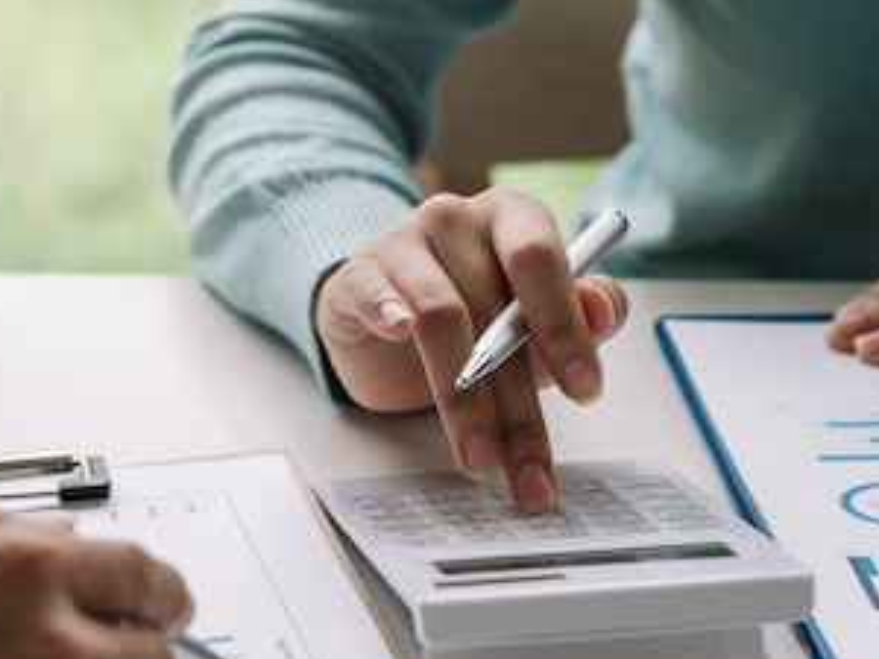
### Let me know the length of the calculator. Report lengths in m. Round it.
~0.2m

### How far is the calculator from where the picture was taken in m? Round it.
~1.4m

